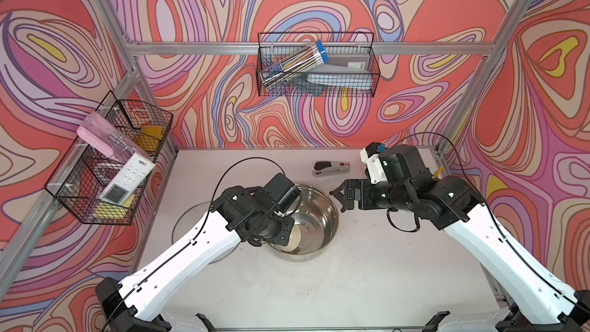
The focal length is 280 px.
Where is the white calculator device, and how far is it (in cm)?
(119, 189), 70.4 cm
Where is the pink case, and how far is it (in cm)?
(115, 141), 73.4 cm
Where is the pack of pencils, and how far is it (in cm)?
(315, 55), 79.1 cm
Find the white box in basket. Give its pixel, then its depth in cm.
(348, 70), 90.0 cm
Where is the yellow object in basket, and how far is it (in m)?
(149, 138), 0.790 m
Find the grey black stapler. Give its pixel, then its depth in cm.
(321, 168), 110.3 cm
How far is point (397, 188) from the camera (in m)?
0.543
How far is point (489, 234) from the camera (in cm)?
42.8
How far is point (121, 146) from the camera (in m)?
0.748
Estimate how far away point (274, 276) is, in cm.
87.8
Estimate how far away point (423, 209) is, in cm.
46.5
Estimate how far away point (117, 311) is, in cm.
38.6
